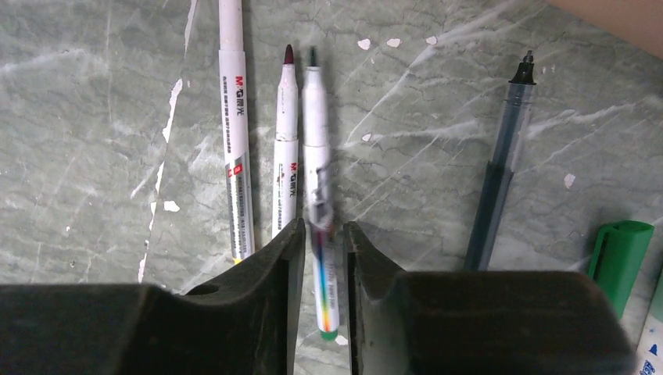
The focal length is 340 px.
Q: Let me know whether the green-ended pen seen at [317, 156] is farther from the camera than 6 cm. (yes/no)
A: yes
Q: Estimate, in the real 3D scene, the distance from the green cap seen at [621, 253] to the dark pen seen at [500, 164].
A: ~5.6 cm
Q: Not the pixel distance, the real one: how far is the green-ended pen seen at [317, 156] from the spot at pixel [215, 31]?
A: ~6.4 cm
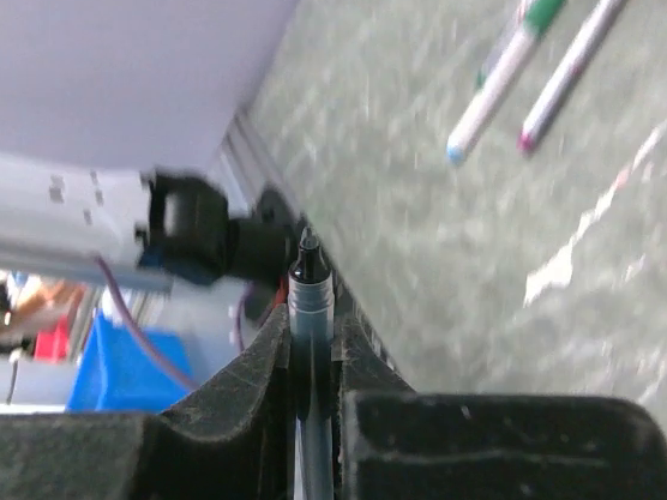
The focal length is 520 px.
Q: Let me know whether the dark pen seen at [311, 333] is farther from the camera than 20 cm. (yes/no)
A: no
Q: Estimate, in the real 3D scene, the distance from the dark pen seen at [311, 333] to the spot at pixel [4, 115].
A: ~67.3 cm
Q: Not the pixel distance, the real one: how far is the spot at pixel [630, 261] from the spot at pixel [385, 174]?
A: ~21.5 cm
